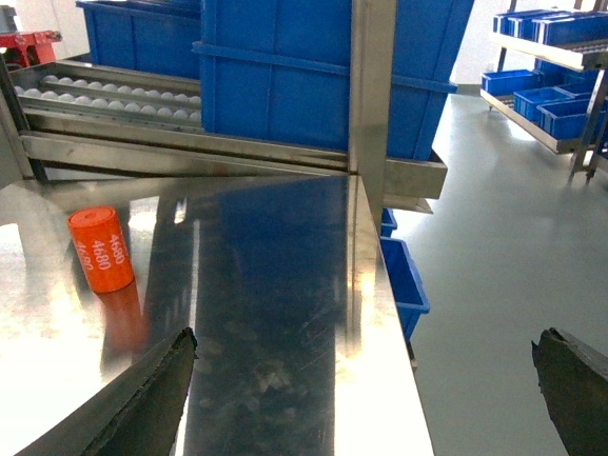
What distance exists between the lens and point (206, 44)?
76.5 cm

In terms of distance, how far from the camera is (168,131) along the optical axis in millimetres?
801

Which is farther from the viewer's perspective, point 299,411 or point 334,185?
point 334,185

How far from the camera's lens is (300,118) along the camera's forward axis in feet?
2.707

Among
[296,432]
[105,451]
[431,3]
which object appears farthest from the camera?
[431,3]

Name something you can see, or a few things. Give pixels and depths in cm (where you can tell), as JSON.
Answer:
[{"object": "capacitor", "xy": [102, 249], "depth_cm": 44.7}, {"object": "small blue bin", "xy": [404, 282]}]

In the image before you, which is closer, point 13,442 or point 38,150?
point 13,442

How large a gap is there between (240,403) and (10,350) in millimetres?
230

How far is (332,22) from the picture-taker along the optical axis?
0.742 m

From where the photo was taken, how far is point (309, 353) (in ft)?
1.249

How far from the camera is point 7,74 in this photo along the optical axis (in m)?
0.738

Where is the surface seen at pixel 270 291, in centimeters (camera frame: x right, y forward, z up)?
(-3.7, 46.9, -7.1)

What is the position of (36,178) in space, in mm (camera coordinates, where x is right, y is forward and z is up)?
(-493, 799, 91)

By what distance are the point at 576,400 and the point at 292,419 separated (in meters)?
0.269

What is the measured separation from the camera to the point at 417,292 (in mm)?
1143

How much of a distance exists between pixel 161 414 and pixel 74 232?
0.412 metres

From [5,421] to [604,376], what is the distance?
0.397 m

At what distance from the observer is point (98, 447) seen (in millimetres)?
65
